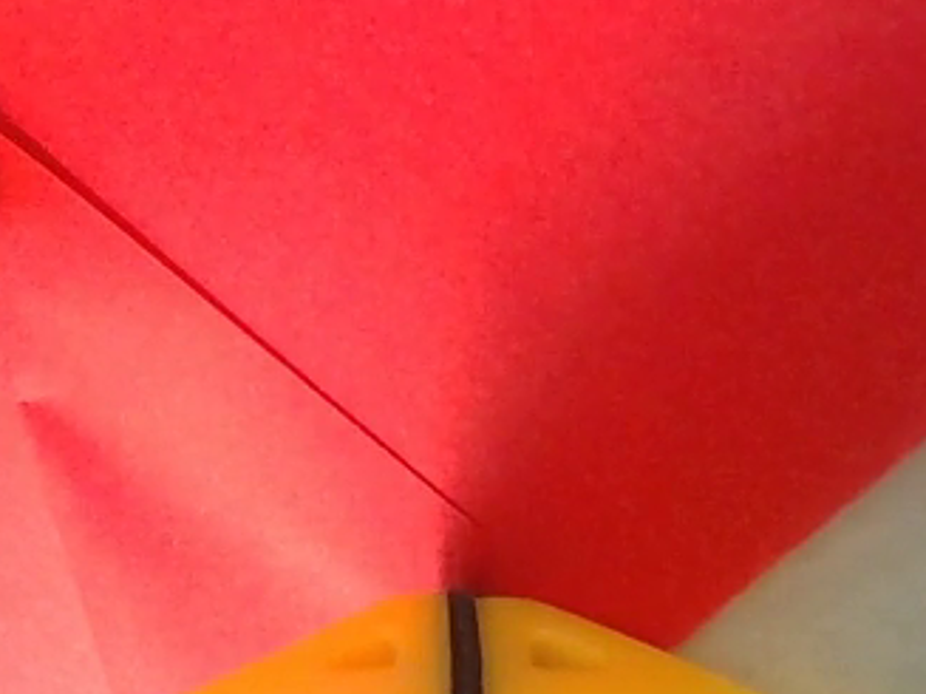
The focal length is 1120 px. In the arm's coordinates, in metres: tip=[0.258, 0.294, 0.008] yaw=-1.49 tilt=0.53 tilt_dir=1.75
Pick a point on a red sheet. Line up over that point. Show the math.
Red sheet: at (559, 35)
Spot straight below the gripper: (477, 647)
Offset right in the picture ≈ 0.006 m
Offset up in the picture ≈ 0.055 m
Picture right, in the arm's axes = (cos(yaw), sin(yaw)) = (cos(-1.49), sin(-1.49)) = (0.081, -0.997)
Picture up, in the arm's axes = (-sin(yaw), cos(yaw)) = (0.997, 0.081)
Move = offset right × picture right + offset up × picture up = 0.006 × (0.081, -0.997) + 0.055 × (0.997, 0.081) = (0.055, -0.002) m
New position = tip + move = (0.258, 0.294) + (0.055, -0.002) = (0.313, 0.292) m
Length of the move = √(0.055² + (-0.002)²) = 0.055 m
Lined up before the move (within 0.02 m)? 0.055 ≥ 0.02, so no
